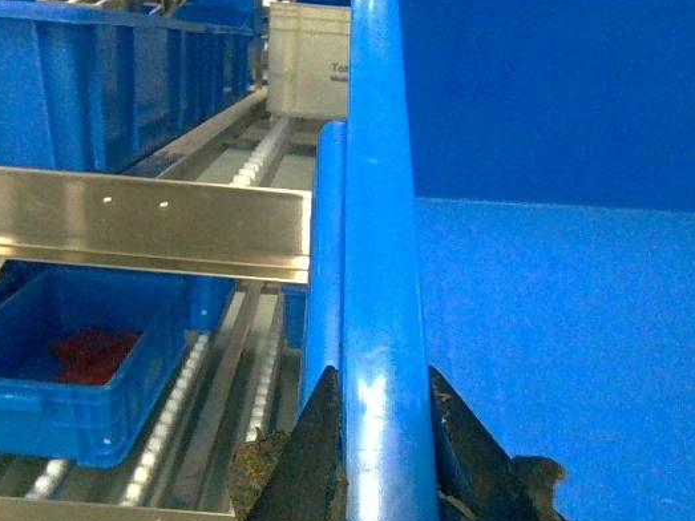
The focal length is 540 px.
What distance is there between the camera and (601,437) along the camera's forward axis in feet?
0.81

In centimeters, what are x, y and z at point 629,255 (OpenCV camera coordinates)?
(15.8, -0.3, 30.5)

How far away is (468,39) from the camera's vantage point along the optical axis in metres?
0.23

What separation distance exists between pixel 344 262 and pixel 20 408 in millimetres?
877

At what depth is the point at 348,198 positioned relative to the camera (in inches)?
4.58

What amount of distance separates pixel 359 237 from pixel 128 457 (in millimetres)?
968

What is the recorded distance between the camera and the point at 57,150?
1.657 feet

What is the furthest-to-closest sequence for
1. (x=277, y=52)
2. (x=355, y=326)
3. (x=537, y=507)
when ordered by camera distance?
1. (x=277, y=52)
2. (x=355, y=326)
3. (x=537, y=507)

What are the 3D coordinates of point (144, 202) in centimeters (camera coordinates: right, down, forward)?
(-20.1, -5.7, 52.7)

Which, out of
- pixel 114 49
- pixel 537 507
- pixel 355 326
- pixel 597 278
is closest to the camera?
pixel 537 507

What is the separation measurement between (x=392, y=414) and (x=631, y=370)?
22.6 centimetres

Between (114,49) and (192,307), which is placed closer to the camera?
(114,49)

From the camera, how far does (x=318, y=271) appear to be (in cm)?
11.8

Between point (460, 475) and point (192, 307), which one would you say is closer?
point (460, 475)

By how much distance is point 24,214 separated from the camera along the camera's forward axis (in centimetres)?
50.3

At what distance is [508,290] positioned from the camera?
0.938 feet

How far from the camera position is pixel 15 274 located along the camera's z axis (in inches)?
40.72

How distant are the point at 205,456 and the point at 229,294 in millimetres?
468

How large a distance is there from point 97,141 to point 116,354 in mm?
633

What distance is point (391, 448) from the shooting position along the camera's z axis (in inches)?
3.19

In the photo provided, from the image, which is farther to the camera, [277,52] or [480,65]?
[277,52]

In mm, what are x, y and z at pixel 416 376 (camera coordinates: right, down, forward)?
(11, 19, 89)

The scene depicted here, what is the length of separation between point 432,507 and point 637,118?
0.26m
